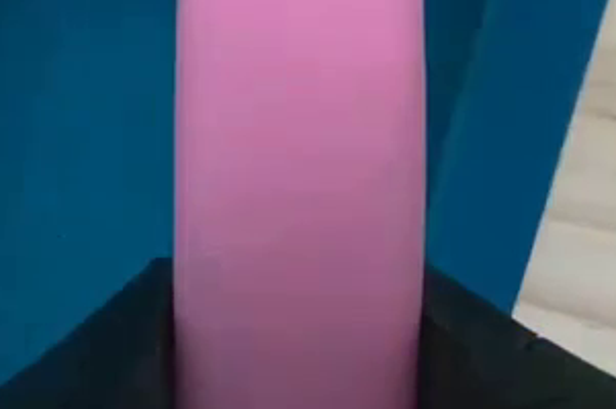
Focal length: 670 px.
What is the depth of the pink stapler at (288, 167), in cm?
8.6
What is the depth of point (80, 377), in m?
0.065
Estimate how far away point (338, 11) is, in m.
0.082
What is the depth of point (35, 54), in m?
0.217
